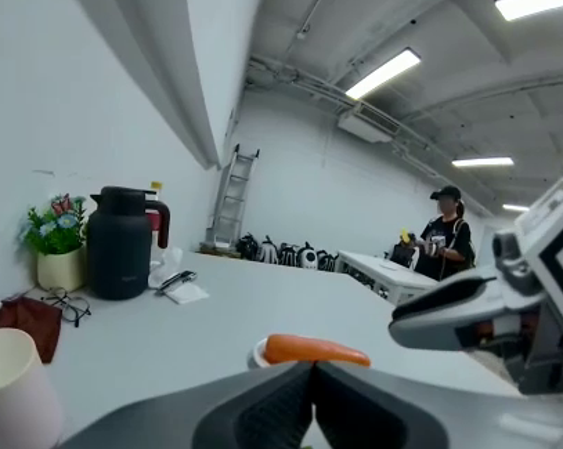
Operator: Need depth of the food at column 316, row 351 from the camera. I need it in millimeters. No need to be exact.
Robot: 269 millimeters.
Operator: Need depth of the spot at column 455, row 231 from the camera. I need it in millimeters. No need to be exact.
Robot: 1301 millimeters.
Operator: How far back from the spot at column 356, row 303 is the spot at column 385, row 127 along the optical axis, in millimeters? No need to be exact.
Robot: 2785 millimeters.
Operator: If you measured straight from the food at column 316, row 351 to the spot at column 186, row 165 with a ruler, what would you get, in millimeters? No need to be exact.
Robot: 1692 millimeters.
Operator: Tell me how far it is between the spot at column 497, row 195 and the spot at column 385, row 127. I need it in millimeters. No need to be exact.
Robot: 4425 millimeters.
Operator: Measure the spot at column 455, row 231 to the spot at column 345, row 370, straight line. I need it in millimeters. No need to be exact.
Robot: 1788 millimeters.
